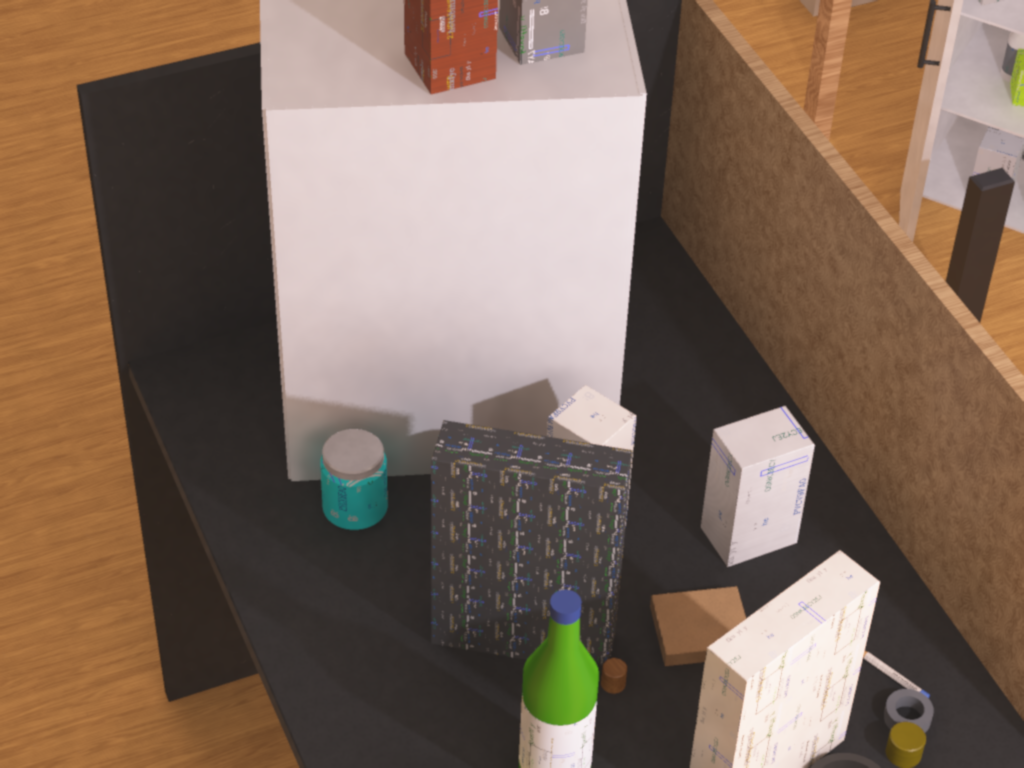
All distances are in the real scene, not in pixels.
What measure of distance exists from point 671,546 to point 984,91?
1.745m

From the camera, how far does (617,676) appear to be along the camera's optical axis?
239.8cm

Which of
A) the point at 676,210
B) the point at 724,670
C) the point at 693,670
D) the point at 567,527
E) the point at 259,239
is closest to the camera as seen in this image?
the point at 724,670

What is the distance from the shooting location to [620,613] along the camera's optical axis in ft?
8.195

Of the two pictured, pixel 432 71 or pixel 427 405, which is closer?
pixel 432 71

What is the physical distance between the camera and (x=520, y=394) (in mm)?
2557

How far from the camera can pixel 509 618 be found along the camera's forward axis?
240.1 centimetres

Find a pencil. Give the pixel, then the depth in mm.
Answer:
[892,673], 2437 mm

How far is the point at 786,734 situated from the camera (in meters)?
2.252

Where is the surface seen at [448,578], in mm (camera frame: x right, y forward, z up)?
(-69, 2373, -210)

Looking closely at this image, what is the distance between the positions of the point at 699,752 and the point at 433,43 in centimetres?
76.9

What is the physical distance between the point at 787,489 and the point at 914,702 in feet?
0.909

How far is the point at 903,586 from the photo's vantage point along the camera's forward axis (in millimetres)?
2536

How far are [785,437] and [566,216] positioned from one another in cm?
36.0

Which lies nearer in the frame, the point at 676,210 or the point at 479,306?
the point at 479,306

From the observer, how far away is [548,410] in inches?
101.59

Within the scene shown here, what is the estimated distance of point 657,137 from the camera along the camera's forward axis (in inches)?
113.21

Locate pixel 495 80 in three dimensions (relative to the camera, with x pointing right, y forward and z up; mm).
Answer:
(-17, 2270, 314)
